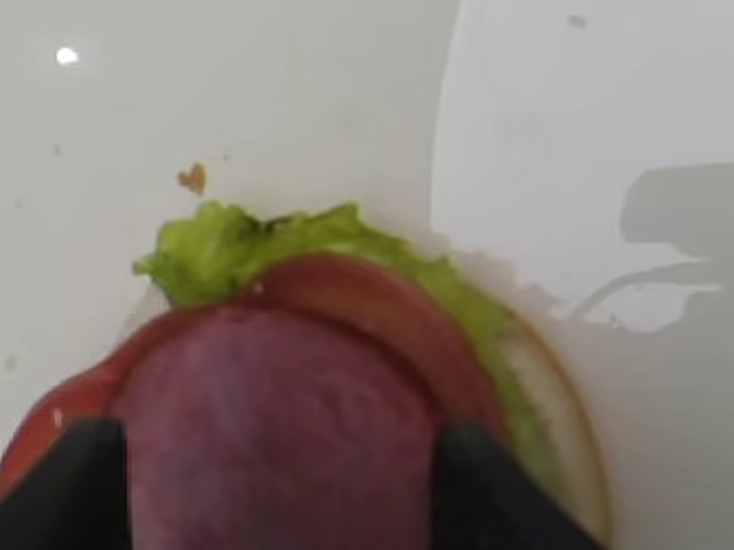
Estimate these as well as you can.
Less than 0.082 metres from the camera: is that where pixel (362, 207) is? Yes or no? no
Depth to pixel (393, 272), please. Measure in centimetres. roughly 15.7 centimetres
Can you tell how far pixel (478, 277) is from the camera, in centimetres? roughly 17.5 centimetres
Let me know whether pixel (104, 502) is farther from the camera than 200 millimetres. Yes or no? no
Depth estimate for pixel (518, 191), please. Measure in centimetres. roughly 17.2 centimetres
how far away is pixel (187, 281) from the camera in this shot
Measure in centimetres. roughly 17.0 centimetres
